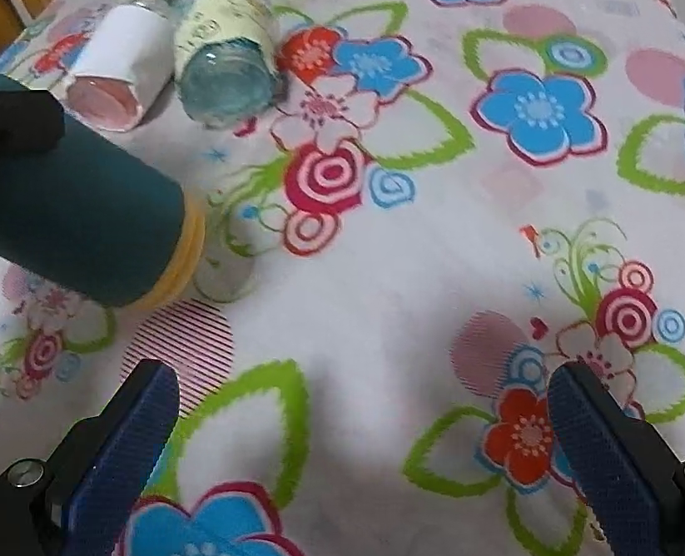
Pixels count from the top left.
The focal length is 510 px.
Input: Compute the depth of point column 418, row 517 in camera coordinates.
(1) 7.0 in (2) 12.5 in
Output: (1)
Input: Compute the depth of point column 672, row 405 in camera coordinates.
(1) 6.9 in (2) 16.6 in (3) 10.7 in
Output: (1)
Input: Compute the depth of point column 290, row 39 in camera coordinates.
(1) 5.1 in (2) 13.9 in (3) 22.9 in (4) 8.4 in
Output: (2)
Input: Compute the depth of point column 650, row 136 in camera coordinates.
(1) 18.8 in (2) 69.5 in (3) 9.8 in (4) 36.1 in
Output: (3)
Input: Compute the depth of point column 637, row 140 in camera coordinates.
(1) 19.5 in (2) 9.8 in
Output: (2)
